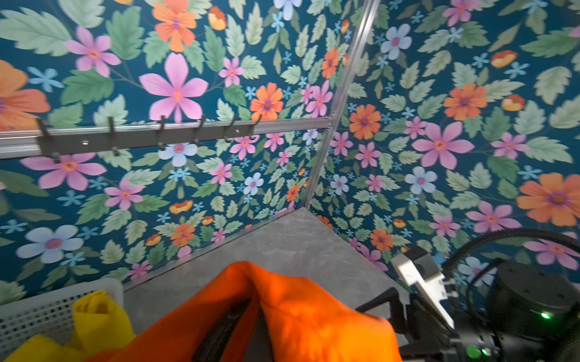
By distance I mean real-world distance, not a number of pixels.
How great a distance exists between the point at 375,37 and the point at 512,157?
50.5cm

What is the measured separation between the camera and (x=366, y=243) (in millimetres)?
864

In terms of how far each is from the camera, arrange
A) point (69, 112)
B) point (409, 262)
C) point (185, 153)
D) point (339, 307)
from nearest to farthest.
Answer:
point (339, 307)
point (409, 262)
point (69, 112)
point (185, 153)

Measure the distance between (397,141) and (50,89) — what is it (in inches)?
33.45

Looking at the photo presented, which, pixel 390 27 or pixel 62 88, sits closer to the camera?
pixel 62 88

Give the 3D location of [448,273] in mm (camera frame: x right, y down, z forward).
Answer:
(236, 117, 279)

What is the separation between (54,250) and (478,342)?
733 mm

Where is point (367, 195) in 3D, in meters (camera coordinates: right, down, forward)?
(0.359, 0.048, 0.816)

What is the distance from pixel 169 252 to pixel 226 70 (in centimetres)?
51.3

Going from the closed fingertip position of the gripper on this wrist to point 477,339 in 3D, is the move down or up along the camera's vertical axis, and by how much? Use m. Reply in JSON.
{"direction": "down", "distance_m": 0.132}

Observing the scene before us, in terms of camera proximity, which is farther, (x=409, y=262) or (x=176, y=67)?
(x=176, y=67)

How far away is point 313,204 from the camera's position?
3.391ft

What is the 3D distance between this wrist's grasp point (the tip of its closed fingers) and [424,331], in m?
0.290

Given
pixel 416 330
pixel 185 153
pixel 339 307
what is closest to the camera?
pixel 339 307

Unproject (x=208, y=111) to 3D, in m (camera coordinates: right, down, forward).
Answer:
(-0.168, -0.163, 0.489)

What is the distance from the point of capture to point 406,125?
66.4 centimetres

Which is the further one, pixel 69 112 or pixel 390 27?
pixel 390 27

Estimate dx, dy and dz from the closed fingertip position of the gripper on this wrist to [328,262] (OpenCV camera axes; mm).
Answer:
(186, 225, 653)

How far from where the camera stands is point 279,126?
637 mm

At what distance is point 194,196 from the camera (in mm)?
586

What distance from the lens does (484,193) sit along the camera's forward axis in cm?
56.5

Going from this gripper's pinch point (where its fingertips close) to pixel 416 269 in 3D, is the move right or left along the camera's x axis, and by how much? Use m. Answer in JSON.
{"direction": "right", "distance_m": 0.188}

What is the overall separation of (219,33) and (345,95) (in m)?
0.527

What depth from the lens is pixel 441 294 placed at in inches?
10.94

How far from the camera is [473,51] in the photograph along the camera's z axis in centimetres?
51.7

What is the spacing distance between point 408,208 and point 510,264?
1.600 feet

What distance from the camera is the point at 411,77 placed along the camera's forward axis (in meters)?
0.625
